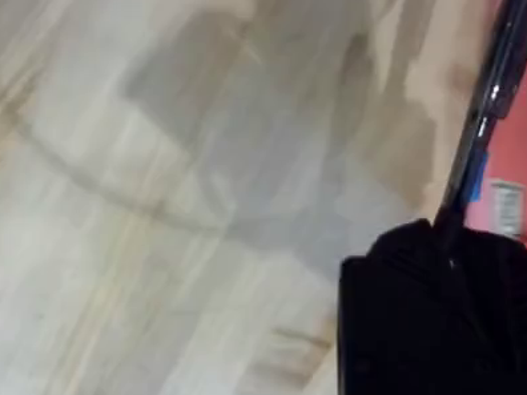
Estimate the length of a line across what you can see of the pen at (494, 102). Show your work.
Physical size ~ 1.5 cm
Opposite edges: (473, 95), (510, 108)
Size in pixels = sqrt((510 - 473)**2 + (108 - 95)**2) = 39 px
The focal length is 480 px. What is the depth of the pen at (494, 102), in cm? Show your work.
Depth = focal length * physical size / size in pixels = 480 * 1.5 / 39 = 18.5 cm
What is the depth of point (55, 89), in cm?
24.8
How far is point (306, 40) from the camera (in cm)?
25.9
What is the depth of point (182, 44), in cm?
25.0
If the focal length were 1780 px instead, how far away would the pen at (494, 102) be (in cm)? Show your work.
Depth = focal length * physical size / size in pixels = 1780 * 1.5 / 39 = 68.5 cm
